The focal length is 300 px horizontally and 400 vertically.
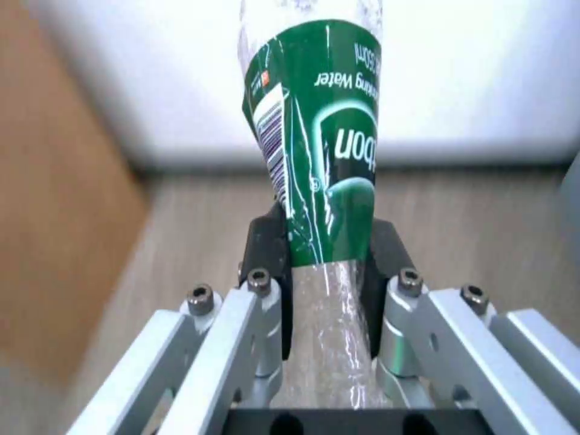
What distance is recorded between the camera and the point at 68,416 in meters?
0.474

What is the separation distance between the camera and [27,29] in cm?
44.8

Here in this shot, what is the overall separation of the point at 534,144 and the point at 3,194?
2.723 ft

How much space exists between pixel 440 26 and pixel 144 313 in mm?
599

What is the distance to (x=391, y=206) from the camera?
550 mm

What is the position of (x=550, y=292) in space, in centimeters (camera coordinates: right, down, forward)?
(38.1, 8.2, 42.8)

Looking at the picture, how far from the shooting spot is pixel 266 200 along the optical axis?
61.2cm

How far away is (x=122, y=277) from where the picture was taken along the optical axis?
1.926 feet

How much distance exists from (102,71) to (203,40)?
0.241 meters

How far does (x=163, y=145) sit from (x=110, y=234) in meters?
0.193

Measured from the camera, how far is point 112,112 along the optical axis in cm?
60.8

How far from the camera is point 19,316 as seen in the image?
447mm

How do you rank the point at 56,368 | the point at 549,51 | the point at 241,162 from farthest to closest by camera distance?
the point at 241,162 > the point at 56,368 > the point at 549,51

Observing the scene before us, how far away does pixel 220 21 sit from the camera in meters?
0.476

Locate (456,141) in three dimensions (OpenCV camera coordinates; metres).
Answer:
(0.293, -0.102, 0.516)

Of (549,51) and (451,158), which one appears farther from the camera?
(451,158)

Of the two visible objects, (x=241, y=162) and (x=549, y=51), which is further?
(x=241, y=162)

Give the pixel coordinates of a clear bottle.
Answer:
(321, 157)
